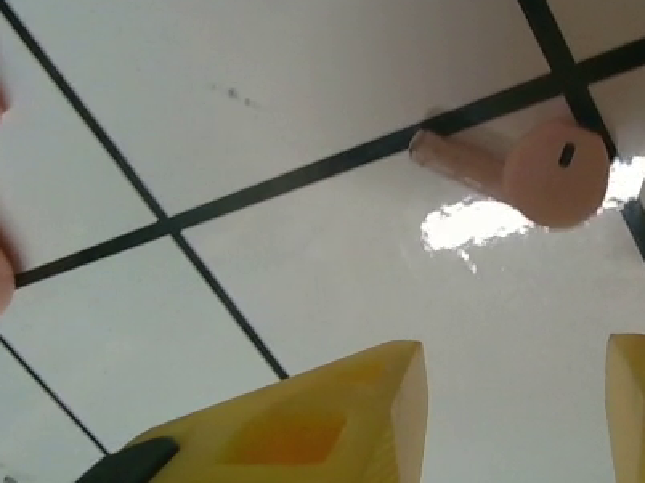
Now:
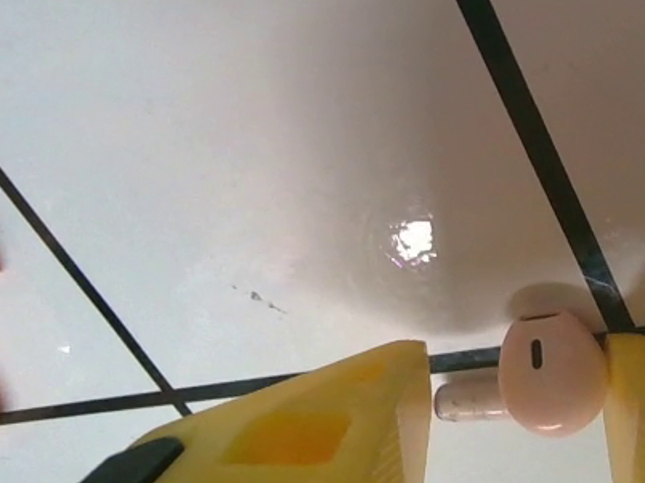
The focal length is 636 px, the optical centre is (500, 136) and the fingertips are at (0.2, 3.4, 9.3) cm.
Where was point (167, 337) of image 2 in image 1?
[160, 159]
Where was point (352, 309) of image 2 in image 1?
[327, 101]
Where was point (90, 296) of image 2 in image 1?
[91, 126]
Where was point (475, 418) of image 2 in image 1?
[453, 177]
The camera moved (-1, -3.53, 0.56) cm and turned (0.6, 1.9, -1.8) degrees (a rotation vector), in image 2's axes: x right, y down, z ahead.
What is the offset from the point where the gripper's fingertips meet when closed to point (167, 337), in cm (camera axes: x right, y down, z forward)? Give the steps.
In image 1: (160, 159)
Lens distortion: small
Without the rotation = (160, 159) rotated by (-0.6, -1.9, 1.8) degrees = (132, 155)
Shift in y = 155 − 337 = -182 px
Pixels from centre = 155 − 136 = 19 px
Depth = (focal length × move down − pixels from centre × move ahead) / shift = (636 × (-3.53) − 19 × 0.56) / (-182) = (-2245.08 − 10.64) / (-182) = -2255.72 / (-182) = 12.4 cm
Right of the camera = (x − centre x) × depth / focal length = (167 − 500) × 12.4 / 636 = -6.5 cm
Down from the camera = (y − centre y) × depth / focal length = (337 − 136) × 12.4 / 636 = 3.9 cm
Offset = (right, down, depth) − fingertips = (-6.5, 3.9, 12.4) − (0.2, 3.4, 9.3) = (-6.7, 0.5, 3.1) cm
Would closing now pinch that exact spot? no
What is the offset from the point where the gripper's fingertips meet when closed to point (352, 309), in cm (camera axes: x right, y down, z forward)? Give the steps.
In image 1: (327, 101)
Lens distortion: small
Without the rotation = (327, 101) rotated by (-0.6, -1.9, 1.8) degrees = (305, 102)
Shift in y = 102 − 309 = -207 px
Pixels from centre = 102 − 136 = -34 px
Depth = (focal length × move down − pixels from centre × move ahead) / shift = (636 × (-3.53) − (-34) × 0.56) / (-207) = (-2245.08 − (-19.04)) / (-207) = -2226.04 / (-207) = 10.8 cm
Right of the camera = (x − centre x) × depth / focal length = (352 − 500) × 10.8 / 636 = -2.5 cm
Down from the camera = (y − centre y) × depth / focal length = (309 − 136) × 10.8 / 636 = 2.9 cm
Offset = (right, down, depth) − fingertips = (-2.5, 2.9, 10.8) − (0.2, 3.4, 9.3) = (-2.7, -0.5, 1.5) cm
Would closing now pinch that exact spot? no
